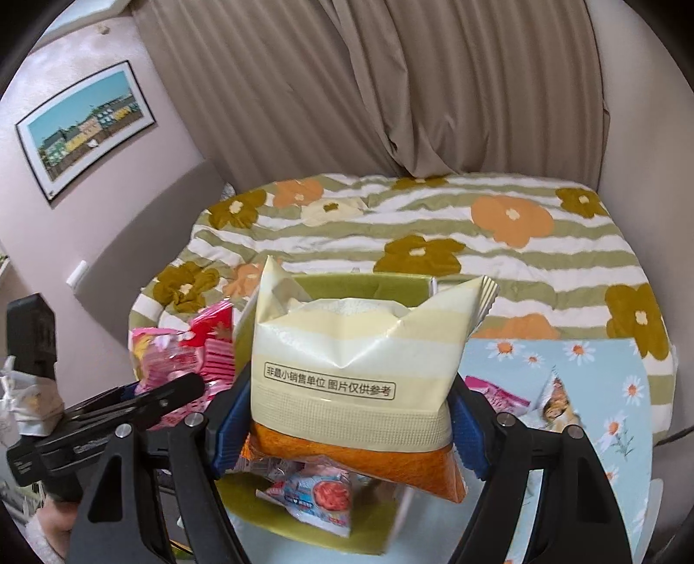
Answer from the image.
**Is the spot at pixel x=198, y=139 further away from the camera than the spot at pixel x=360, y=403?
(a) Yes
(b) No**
(a) Yes

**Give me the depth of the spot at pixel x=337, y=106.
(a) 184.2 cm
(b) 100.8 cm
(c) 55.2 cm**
(b) 100.8 cm

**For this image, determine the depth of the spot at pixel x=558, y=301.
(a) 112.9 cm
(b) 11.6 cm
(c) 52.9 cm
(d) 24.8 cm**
(c) 52.9 cm

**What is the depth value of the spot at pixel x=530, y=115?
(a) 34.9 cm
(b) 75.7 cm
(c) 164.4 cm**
(b) 75.7 cm

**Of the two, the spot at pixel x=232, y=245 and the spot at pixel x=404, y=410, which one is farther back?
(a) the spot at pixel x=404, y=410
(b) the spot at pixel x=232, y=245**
(b) the spot at pixel x=232, y=245

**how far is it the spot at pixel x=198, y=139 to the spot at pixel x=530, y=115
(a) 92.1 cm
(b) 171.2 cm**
(b) 171.2 cm

